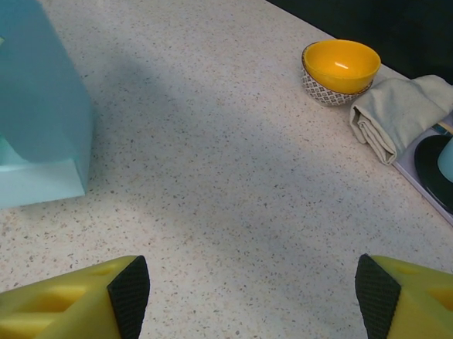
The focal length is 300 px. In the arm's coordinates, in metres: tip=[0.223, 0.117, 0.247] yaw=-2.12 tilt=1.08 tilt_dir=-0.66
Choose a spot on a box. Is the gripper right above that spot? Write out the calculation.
Box: pixel (39, 124)
Where the gripper would land: (201, 337)
Error right in the picture ≈ -0.147 m
Error up in the picture ≈ 0.131 m
Picture right, in the arm's axes = (cos(yaw), sin(yaw)) = (cos(-2.12), sin(-2.12)) = (-0.522, -0.853)
Picture up, in the arm's axes = (-sin(yaw), cos(yaw)) = (0.853, -0.522)
Move = error right · picture right + error up · picture up = -0.147 · (-0.522, -0.853) + 0.131 · (0.853, -0.522) = (0.188, 0.057) m
New position = tip + move = (0.223, 0.117) + (0.188, 0.057) = (0.411, 0.174) m
Length of the move = √(0.188² + 0.057²) = 0.196 m
Lined up (within 0.02 m)? 0.196 ≥ 0.02, so no
